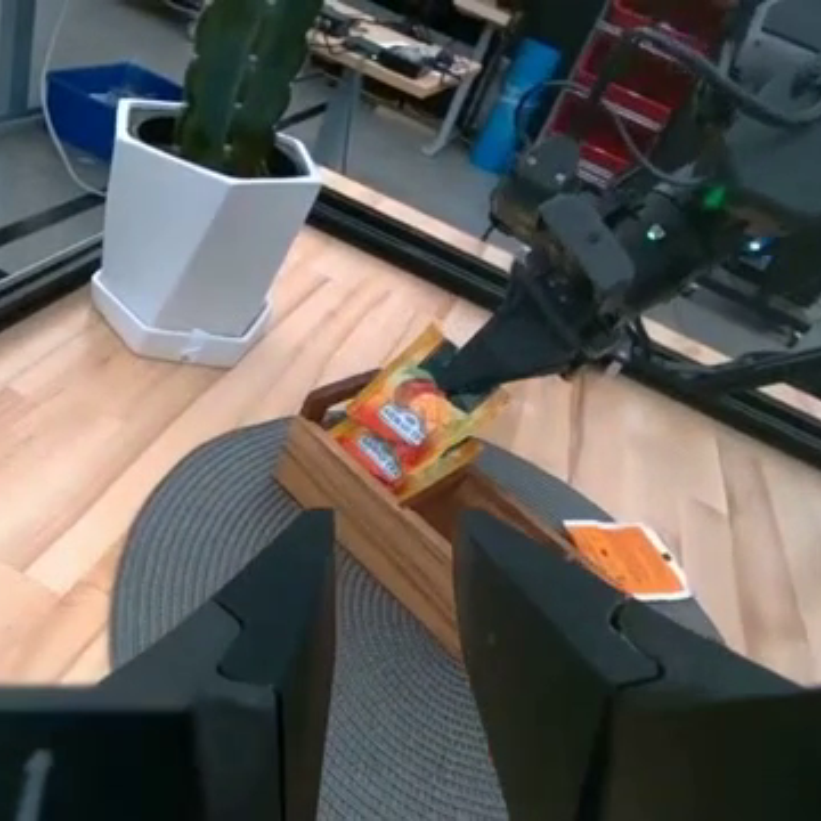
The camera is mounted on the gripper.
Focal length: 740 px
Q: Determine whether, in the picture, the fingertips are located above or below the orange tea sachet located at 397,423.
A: below
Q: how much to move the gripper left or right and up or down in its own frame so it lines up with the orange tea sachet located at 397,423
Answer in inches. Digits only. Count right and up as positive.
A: (1.1, -3.5)
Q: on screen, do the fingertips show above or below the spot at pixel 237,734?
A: above
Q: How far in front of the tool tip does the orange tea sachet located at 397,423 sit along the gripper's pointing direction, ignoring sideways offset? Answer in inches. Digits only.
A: 11.6
